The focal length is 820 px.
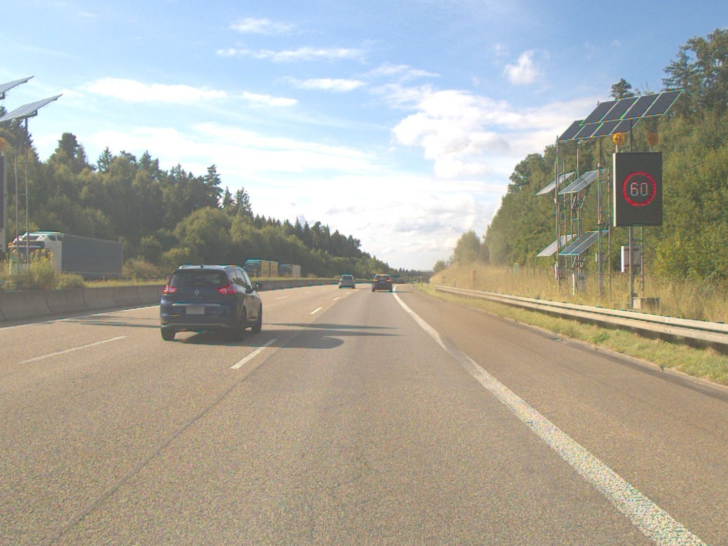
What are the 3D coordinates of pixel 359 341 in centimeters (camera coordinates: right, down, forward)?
(-10, 151, 1882)

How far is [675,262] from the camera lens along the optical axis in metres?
38.4

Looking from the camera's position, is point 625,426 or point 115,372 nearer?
point 625,426

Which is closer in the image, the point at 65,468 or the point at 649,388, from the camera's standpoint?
the point at 65,468

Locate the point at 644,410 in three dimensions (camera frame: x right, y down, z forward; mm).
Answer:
(3253, 1523, 9412)

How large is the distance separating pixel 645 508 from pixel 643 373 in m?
8.29

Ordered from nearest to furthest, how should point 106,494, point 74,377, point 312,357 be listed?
point 106,494 → point 74,377 → point 312,357

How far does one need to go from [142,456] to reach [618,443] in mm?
4286

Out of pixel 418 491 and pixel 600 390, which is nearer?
pixel 418 491

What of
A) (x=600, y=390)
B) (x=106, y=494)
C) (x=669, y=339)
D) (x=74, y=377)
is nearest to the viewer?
(x=106, y=494)

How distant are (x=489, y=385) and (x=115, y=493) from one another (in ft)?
22.2

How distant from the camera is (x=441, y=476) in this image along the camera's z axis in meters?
6.28

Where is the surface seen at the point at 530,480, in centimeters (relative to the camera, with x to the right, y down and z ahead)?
(127, 150, 618)

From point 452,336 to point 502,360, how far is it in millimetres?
6113

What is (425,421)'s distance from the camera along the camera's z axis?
8.66m

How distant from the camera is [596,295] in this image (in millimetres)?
26087

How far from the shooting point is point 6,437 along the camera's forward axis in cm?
759

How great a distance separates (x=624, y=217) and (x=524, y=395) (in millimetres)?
14797

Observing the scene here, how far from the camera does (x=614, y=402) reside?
1009 cm

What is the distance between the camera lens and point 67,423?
8.32 meters

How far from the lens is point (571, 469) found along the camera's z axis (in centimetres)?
654

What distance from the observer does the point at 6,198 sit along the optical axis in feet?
81.5

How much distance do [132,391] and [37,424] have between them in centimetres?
242
